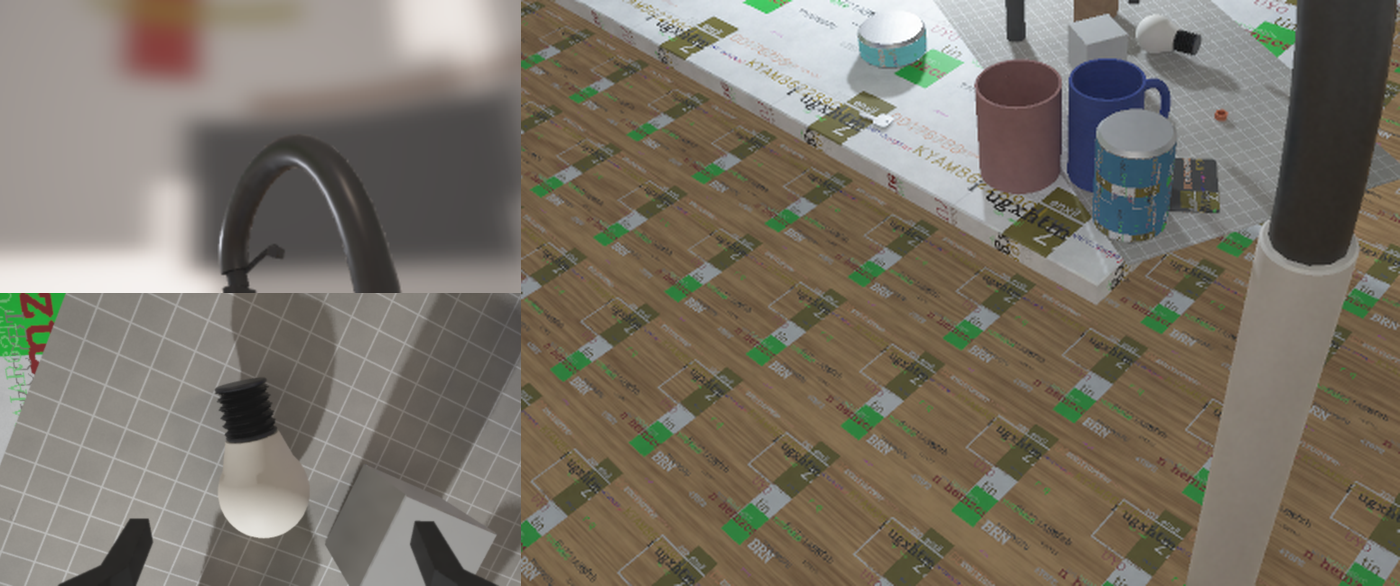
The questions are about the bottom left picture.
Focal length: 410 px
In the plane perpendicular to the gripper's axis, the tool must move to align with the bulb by 1.0 cm to the left and 0.3 cm up.
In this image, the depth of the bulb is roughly 18.1 cm.
